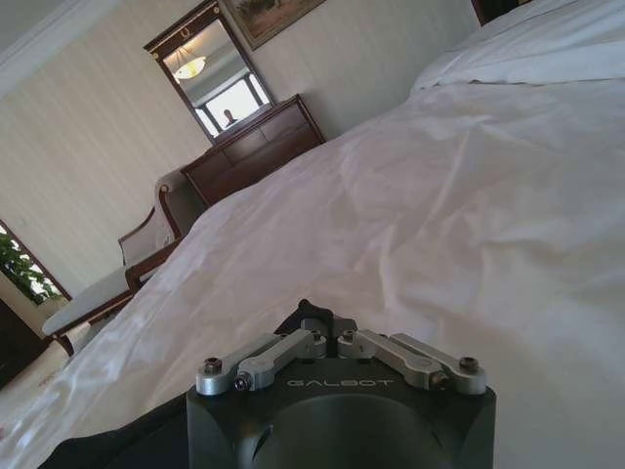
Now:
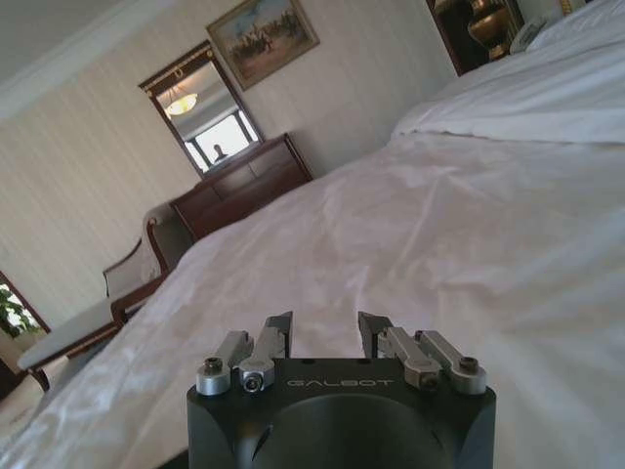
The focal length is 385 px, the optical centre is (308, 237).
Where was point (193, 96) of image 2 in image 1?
[202, 59]
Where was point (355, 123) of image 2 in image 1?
[371, 82]
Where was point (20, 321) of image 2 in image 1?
[43, 289]
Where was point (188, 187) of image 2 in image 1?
[199, 153]
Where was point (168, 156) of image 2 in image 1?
[178, 122]
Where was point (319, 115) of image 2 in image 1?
[333, 75]
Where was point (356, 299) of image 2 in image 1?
[381, 261]
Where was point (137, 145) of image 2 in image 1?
[146, 110]
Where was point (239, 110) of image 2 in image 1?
[250, 73]
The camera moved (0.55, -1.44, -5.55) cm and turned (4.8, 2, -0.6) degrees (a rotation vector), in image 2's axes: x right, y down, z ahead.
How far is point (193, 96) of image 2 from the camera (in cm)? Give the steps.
Same point in image 1: (202, 59)
Lens distortion: small
With the camera's turn undone = (202, 59) rotated by (-4.8, -2, 0.6) degrees = (193, 94)
Shift in y = 94 - 96 = -2 px, too small to triangulate
Depth by eye ≈ 340.0 cm
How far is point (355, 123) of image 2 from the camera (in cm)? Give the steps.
Same point in image 1: (371, 82)
Lens distortion: small
With the camera's turn undone = (371, 82) rotated by (-4.8, -2, 0.6) degrees = (357, 120)
Shift in y = 120 - 123 = -3 px, too small to triangulate
Depth by eye ≈ 350.3 cm
